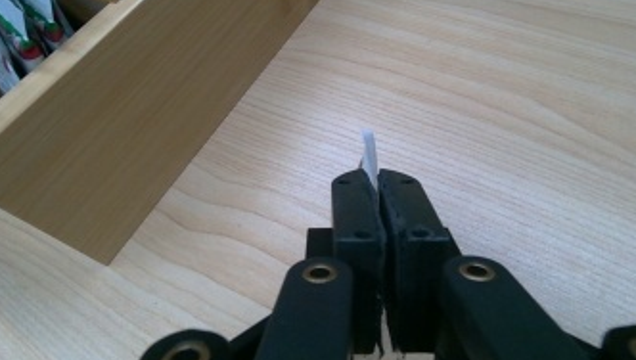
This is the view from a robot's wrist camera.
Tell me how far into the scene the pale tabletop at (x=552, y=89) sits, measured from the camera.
Its depth is about 19.1cm.
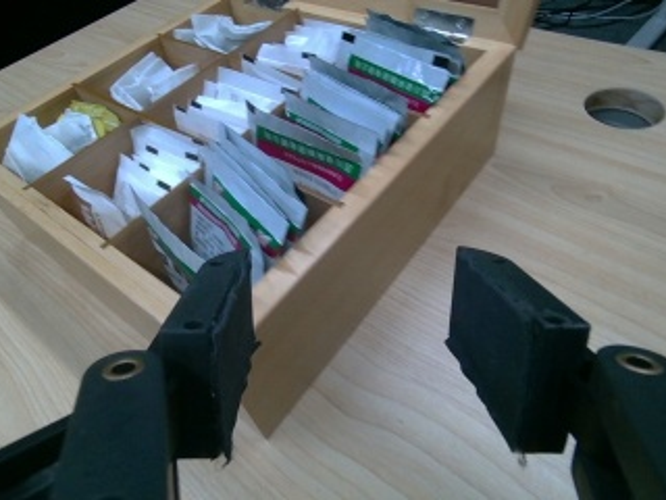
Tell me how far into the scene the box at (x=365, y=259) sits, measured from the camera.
Its depth is about 20.5cm.
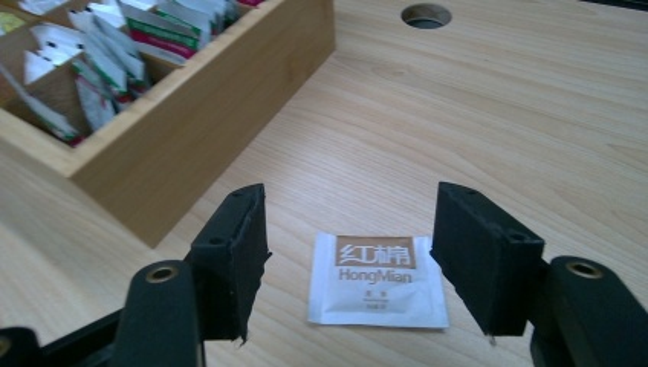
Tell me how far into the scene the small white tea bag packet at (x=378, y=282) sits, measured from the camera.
Its depth is about 18.1cm.
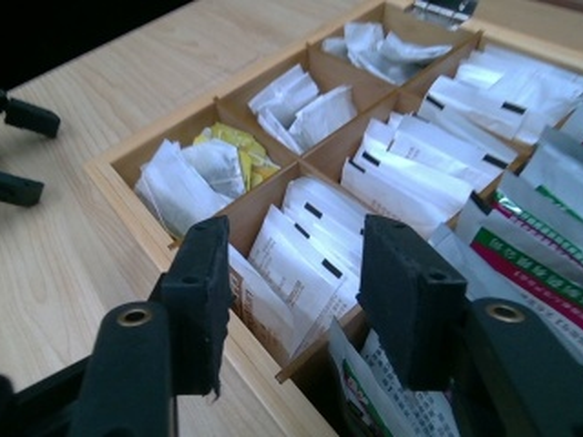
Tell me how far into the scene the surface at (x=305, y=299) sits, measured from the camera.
Its depth is about 16.6cm.
